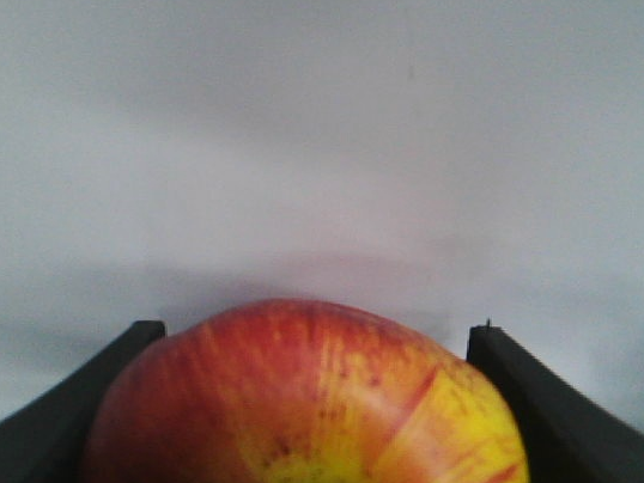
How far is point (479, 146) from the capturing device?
11.8 cm

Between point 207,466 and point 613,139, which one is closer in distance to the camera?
point 207,466

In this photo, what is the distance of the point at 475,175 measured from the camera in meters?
0.121

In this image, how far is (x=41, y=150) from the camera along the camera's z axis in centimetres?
11.5

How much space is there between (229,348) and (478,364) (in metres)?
0.049

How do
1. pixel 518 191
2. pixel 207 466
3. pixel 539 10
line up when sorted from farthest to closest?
pixel 518 191 → pixel 539 10 → pixel 207 466

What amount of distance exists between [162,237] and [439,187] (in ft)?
0.197

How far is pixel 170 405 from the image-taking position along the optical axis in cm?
7.7

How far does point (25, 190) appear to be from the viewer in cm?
12.0

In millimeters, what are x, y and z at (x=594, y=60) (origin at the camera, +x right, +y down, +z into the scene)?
(50, -33, 108)

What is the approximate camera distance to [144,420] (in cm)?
7.6

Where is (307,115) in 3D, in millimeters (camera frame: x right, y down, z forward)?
(-3, -24, 112)

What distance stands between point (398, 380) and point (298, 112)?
0.054m

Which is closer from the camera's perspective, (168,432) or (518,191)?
(168,432)

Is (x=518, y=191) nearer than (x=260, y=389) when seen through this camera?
No

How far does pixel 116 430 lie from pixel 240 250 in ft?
0.192

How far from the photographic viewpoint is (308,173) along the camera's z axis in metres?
0.120

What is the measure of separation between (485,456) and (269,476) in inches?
1.13

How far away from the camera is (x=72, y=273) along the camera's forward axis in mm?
131

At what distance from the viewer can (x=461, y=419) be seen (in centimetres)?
8.0

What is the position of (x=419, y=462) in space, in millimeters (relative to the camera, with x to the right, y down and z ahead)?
(13, 29, 80)

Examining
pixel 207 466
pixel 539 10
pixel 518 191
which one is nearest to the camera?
pixel 207 466
